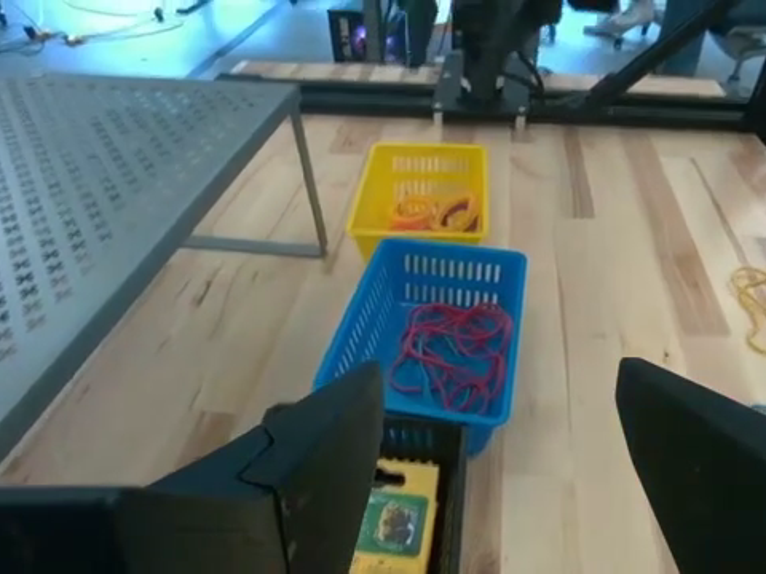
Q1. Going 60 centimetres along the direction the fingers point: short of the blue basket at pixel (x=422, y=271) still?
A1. No.

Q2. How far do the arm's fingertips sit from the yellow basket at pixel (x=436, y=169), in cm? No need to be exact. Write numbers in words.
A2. Forty-four centimetres.

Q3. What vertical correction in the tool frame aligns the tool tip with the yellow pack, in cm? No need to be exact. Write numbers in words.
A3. Sixteen centimetres down.

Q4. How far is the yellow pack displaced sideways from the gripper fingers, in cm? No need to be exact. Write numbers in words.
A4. Four centimetres to the left.

